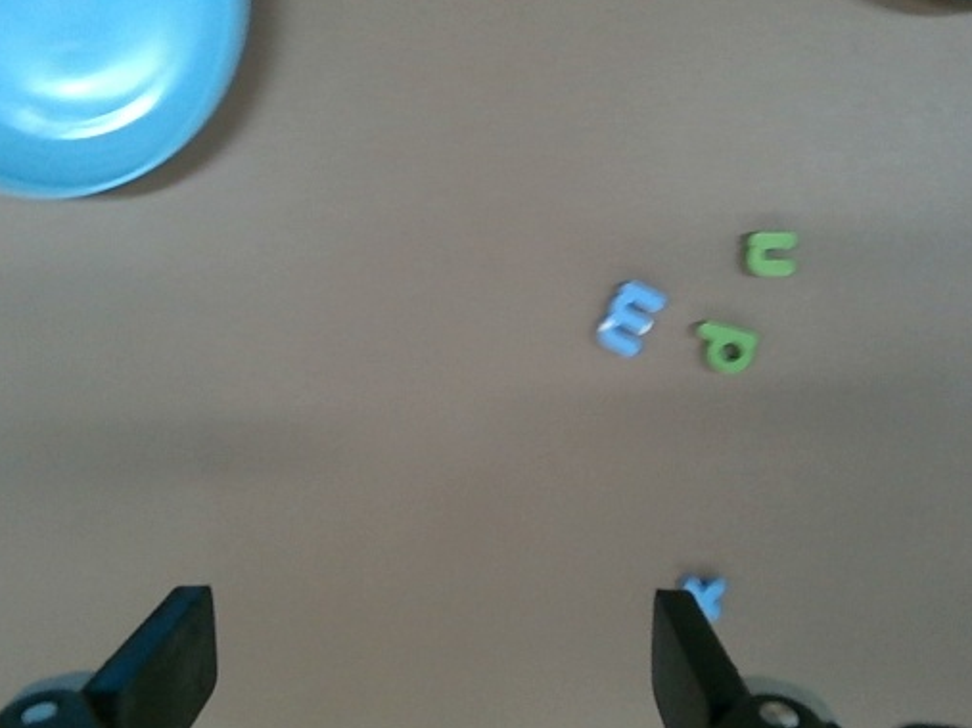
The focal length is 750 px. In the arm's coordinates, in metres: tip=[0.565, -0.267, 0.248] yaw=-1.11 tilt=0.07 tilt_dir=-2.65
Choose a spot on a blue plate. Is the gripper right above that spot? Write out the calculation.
Blue plate: at (41, 25)
Going straight down, the gripper lands at: (460, 388)
Error right in the picture ≈ -0.206 m
Error up in the picture ≈ 0.195 m
Picture right, in the arm's axes = (cos(yaw), sin(yaw)) = (cos(-1.11), sin(-1.11)) = (0.445, -0.896)
Picture up, in the arm's axes = (-sin(yaw), cos(yaw)) = (0.896, 0.445)
Move = error right × picture right + error up × picture up = -0.206 × (0.445, -0.896) + 0.195 × (0.896, 0.445) = (0.083, 0.271) m
Goal = tip + move = (0.565, -0.267) + (0.083, 0.271) = (0.648, 0.004) m
Distance to move = √(0.083² + 0.271²) = 0.283 m
Lined up (within 0.02 m)? 0.283 ≥ 0.02, so no
